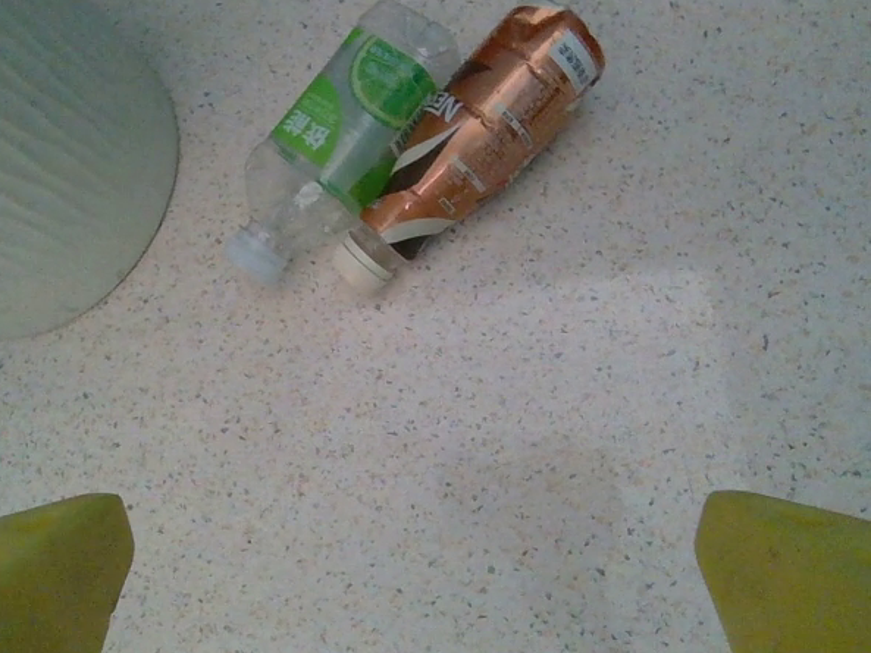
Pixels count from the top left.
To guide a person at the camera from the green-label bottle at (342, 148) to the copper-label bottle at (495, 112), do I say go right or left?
right
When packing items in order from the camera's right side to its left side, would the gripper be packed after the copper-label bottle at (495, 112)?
yes
